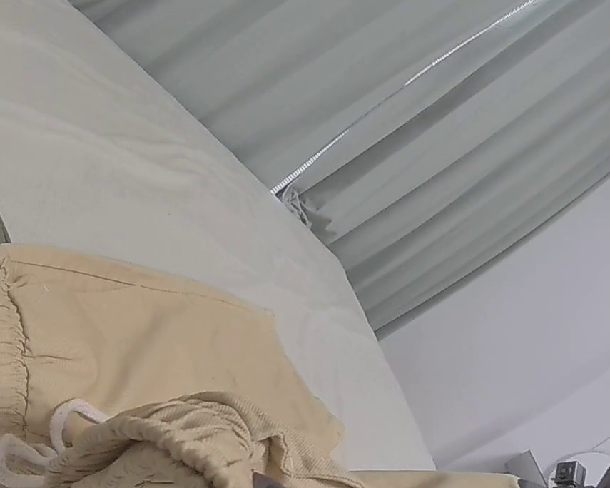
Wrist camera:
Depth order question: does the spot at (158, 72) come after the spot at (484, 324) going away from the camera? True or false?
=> False
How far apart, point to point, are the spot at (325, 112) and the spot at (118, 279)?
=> 1.16 metres
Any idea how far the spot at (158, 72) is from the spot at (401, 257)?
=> They're about 1.43 metres apart.
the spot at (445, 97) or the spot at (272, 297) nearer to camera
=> The spot at (272, 297), it seems.
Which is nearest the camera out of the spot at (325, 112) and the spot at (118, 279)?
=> The nearer one is the spot at (118, 279).
